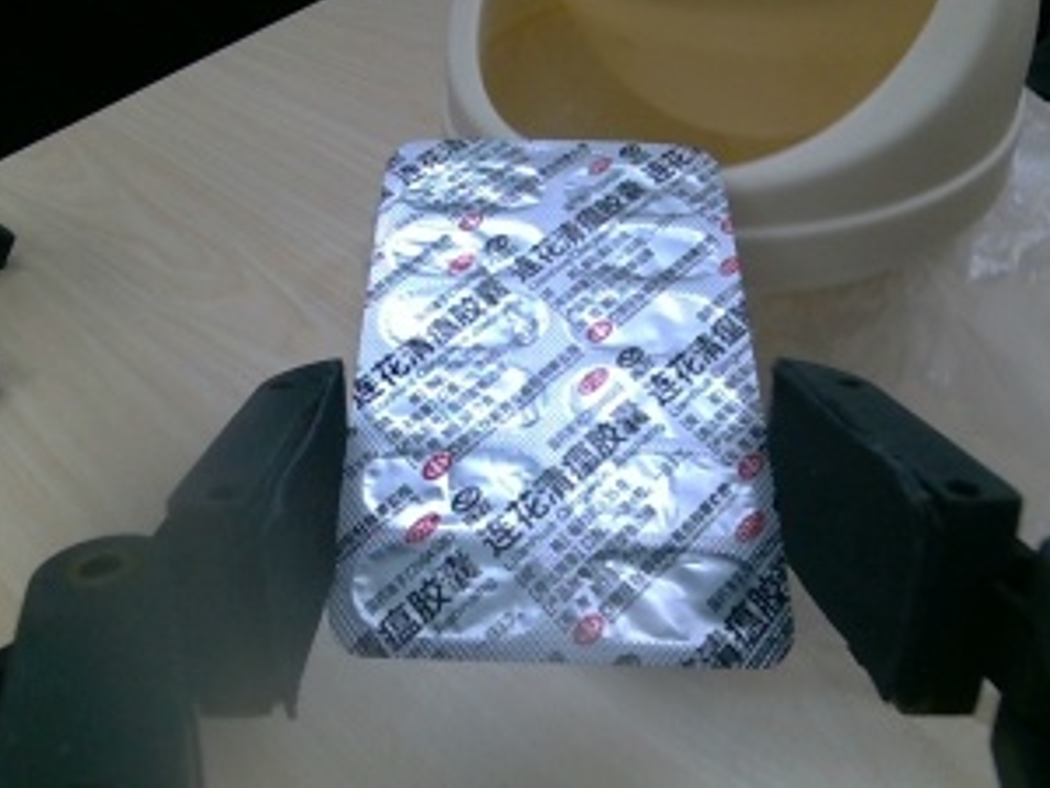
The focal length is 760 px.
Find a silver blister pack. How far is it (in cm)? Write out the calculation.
Pixel: (561, 534)
Opposite edges: (354, 394), (760, 407)
Size in the image = sqrt((760 - 354)^2 + (407 - 394)^2) = 406 px
Real size ≈ 5.0 cm
Distance from the camera = focal length * real size / size in the image = 760 * 5.0 / 406 = 9.4 cm
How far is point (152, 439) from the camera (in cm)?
30.7
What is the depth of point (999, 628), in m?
0.067
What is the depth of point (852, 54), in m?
0.167
